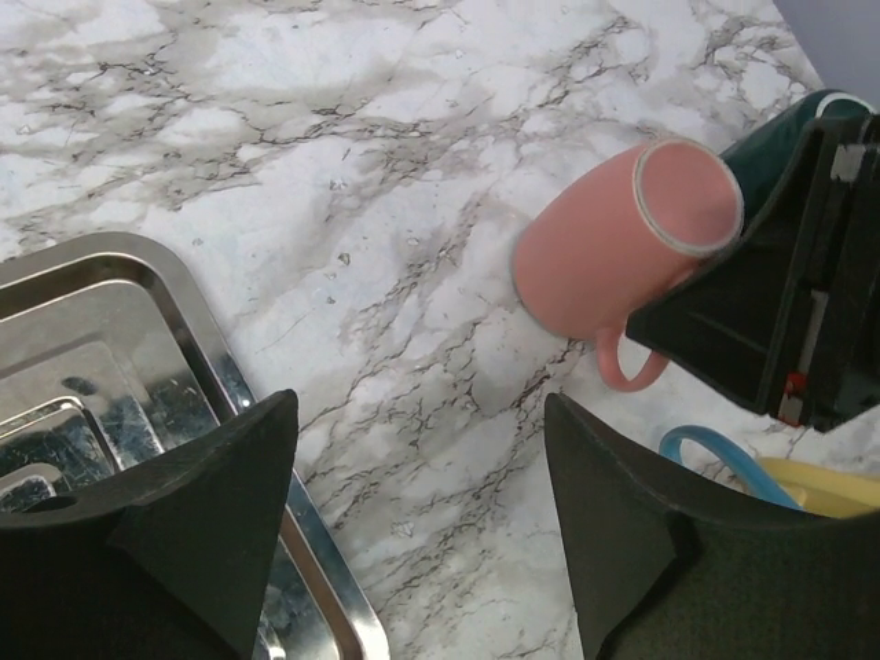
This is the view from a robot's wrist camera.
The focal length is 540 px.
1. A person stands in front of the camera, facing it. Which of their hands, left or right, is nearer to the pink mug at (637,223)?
left
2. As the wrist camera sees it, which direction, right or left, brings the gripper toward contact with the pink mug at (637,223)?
right
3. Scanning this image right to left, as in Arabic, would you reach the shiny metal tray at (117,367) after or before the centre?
after
